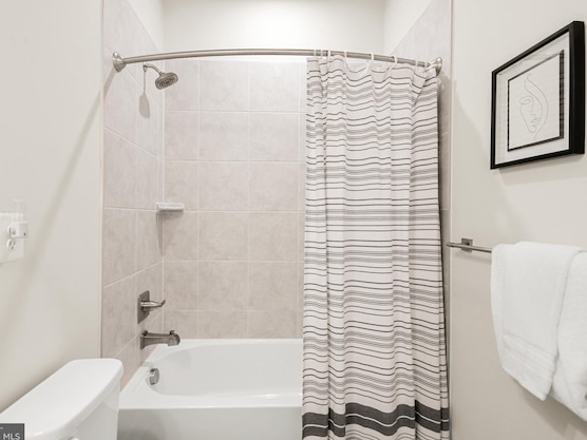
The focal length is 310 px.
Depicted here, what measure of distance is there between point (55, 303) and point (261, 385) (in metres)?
1.40

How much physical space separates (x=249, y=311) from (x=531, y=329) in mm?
1550

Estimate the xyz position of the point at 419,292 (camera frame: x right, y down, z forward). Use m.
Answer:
(0.53, 0.31, 1.31)

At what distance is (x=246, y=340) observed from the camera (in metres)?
2.00

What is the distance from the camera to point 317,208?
4.02 ft

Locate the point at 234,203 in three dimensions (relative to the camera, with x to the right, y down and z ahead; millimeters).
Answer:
(-380, -109, 2001)

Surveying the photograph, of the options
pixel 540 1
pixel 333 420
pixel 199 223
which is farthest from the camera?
pixel 199 223

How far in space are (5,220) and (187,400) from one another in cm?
97

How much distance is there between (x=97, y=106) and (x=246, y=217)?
1034 mm

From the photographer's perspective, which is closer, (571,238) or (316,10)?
(571,238)

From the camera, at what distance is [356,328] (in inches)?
49.1

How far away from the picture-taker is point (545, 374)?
2.41 feet

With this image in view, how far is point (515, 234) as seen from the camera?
966 millimetres

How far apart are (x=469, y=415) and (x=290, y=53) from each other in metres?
1.59

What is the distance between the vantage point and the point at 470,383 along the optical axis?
1.18 metres

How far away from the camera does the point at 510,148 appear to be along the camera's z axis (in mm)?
975

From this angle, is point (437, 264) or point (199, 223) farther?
point (199, 223)

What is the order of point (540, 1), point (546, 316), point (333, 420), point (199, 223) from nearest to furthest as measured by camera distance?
point (546, 316)
point (540, 1)
point (333, 420)
point (199, 223)

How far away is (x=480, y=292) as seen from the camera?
113cm

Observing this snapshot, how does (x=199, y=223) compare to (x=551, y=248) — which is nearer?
(x=551, y=248)

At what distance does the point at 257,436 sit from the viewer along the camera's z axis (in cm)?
125

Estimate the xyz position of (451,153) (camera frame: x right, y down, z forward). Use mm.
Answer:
(649, -273, 1289)

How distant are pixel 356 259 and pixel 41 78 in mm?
1170
